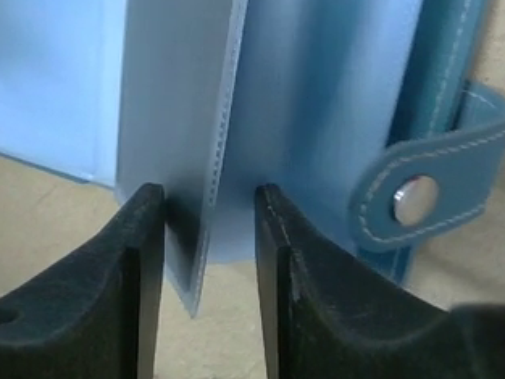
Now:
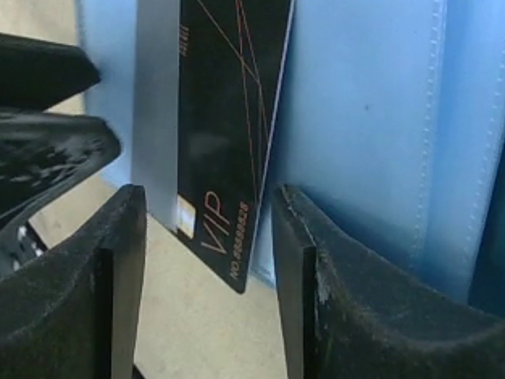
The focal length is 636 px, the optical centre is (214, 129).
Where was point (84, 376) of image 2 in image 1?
on the gripper
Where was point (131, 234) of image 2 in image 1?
on the gripper
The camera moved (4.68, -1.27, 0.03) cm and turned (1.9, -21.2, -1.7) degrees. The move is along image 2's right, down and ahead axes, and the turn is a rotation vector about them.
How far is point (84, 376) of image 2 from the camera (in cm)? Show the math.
Match in image 1: it moves with the camera, so can't triangulate
Estimated depth ≈ 7.7 cm
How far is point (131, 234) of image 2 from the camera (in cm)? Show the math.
Match in image 1: it moves with the camera, so can't triangulate
Estimated depth ≈ 11.8 cm
